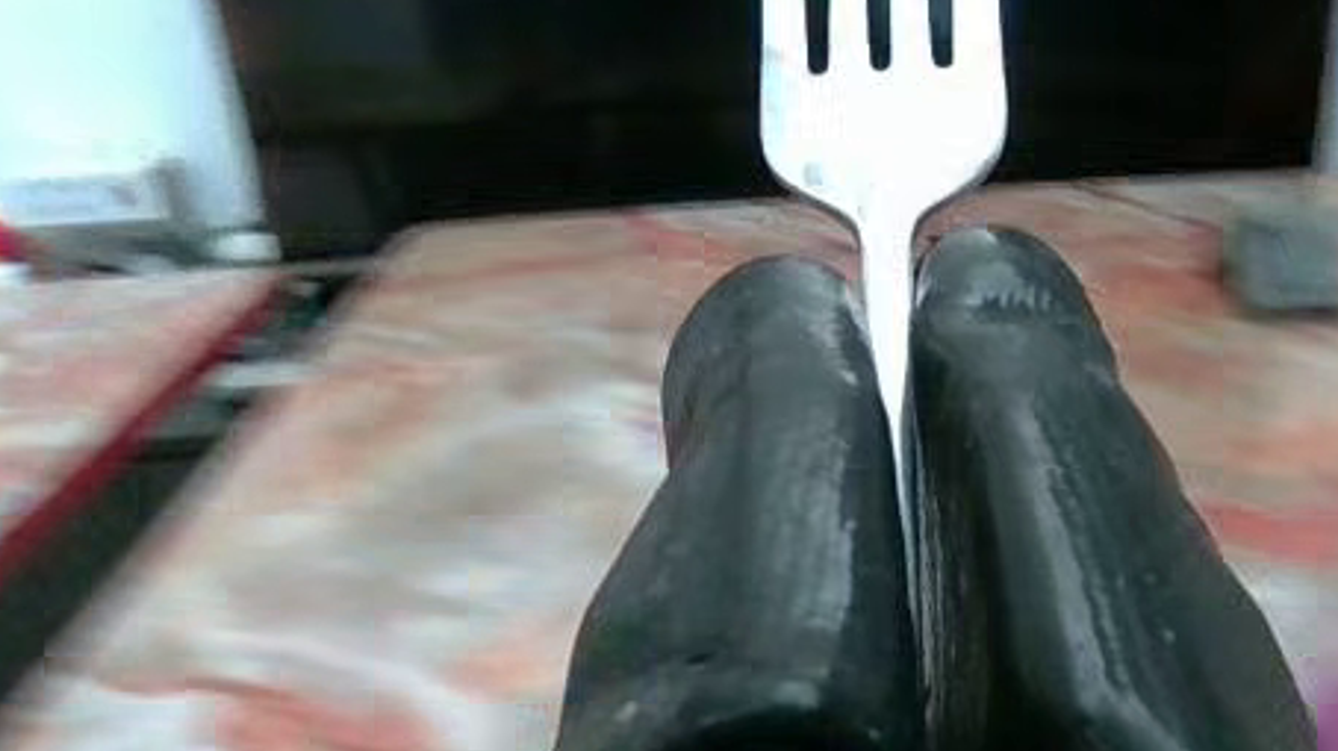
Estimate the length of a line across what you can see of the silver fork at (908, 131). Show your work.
Real span ≈ 2.2 cm
Edge pixels: (761, 131), (1003, 131)
Span in pixels = 1003 − 761 = 242 px
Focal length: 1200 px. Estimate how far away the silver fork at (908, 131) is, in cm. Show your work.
Depth = focal length × real span / span in pixels = 1200 × 2.2 / 242 = 10.9 cm
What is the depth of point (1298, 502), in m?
0.485
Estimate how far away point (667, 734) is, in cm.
7.1
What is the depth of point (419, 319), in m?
0.750
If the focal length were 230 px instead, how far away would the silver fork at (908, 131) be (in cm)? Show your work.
Depth = focal length × real span / span in pixels = 230 × 2.2 / 242 = 2.1 cm
